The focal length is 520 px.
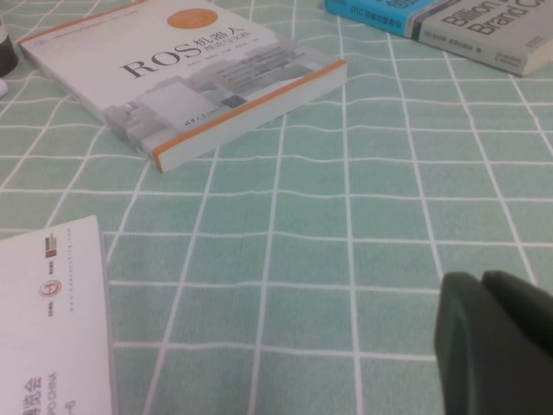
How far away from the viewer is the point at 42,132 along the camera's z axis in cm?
41.8

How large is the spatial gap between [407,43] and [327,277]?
31.1cm

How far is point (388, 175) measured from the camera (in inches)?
13.94

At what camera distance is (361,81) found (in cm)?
45.3

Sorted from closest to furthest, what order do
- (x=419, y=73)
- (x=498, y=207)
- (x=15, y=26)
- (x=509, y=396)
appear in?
(x=509, y=396) → (x=498, y=207) → (x=419, y=73) → (x=15, y=26)

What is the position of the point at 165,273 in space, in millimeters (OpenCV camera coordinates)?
(-59, 34, 297)

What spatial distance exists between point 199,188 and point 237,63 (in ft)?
0.491

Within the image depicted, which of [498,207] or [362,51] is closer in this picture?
[498,207]

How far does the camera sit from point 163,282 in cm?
29.2

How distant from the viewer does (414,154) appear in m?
0.370

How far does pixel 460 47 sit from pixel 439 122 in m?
0.120

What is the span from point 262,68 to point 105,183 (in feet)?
0.548

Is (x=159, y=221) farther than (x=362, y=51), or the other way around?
(x=362, y=51)

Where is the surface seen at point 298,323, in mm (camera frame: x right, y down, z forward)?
(15, 56, 266)

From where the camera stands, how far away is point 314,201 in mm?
337

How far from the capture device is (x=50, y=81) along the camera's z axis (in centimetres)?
48.0

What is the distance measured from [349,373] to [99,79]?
0.328m

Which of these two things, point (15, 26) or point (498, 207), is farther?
point (15, 26)

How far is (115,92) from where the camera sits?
1.393 ft

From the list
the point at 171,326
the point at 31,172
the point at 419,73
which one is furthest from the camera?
the point at 419,73

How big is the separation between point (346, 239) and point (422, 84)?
0.203m

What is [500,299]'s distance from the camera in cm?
9.9

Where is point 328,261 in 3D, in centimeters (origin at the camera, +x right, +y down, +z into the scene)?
(3.4, 2.7, 29.7)
